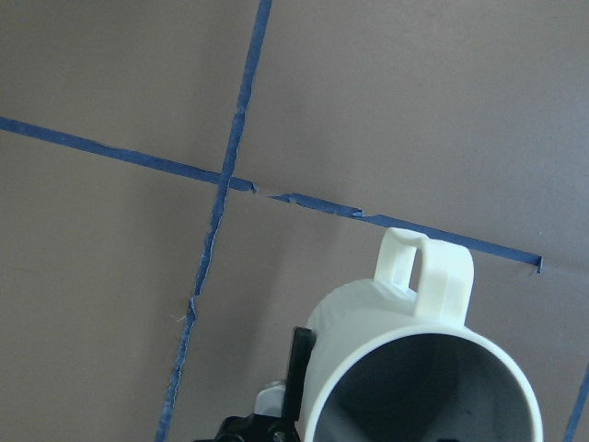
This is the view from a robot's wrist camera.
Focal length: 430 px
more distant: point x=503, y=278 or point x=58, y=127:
point x=503, y=278
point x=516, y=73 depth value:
15.1 inches
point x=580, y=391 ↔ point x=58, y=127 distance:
21.4 inches
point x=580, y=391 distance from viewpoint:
16.8 inches
